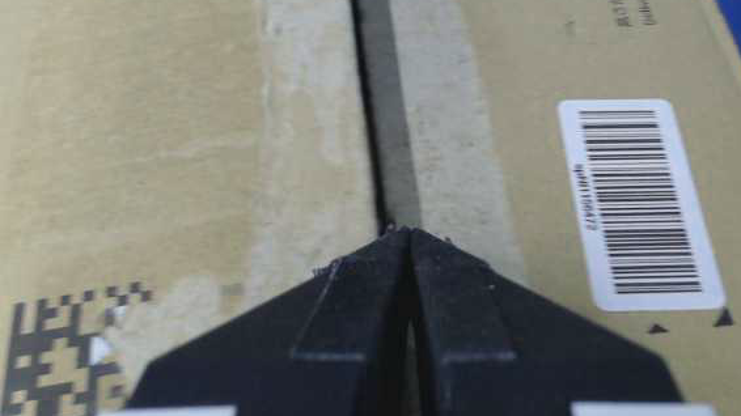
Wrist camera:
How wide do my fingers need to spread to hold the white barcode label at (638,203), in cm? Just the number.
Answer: 2.5
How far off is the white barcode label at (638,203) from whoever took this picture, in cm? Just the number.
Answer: 16.5
